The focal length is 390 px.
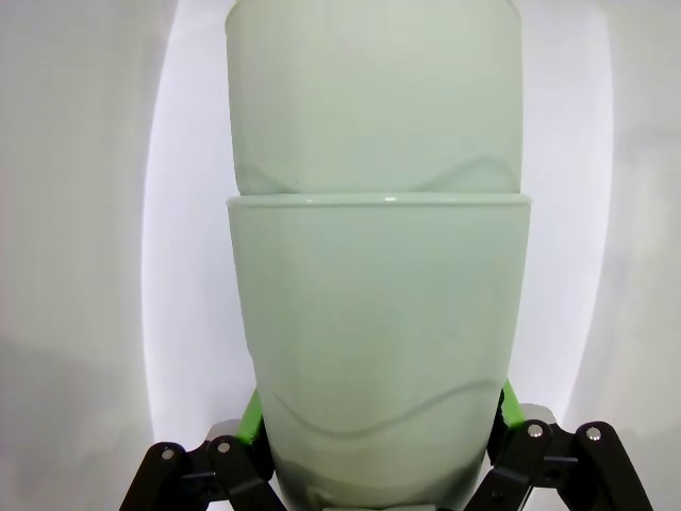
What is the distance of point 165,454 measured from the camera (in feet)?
0.287

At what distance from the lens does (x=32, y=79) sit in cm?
14.0

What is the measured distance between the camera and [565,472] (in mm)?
82

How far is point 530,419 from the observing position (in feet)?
0.312

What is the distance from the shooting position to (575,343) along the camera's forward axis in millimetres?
235
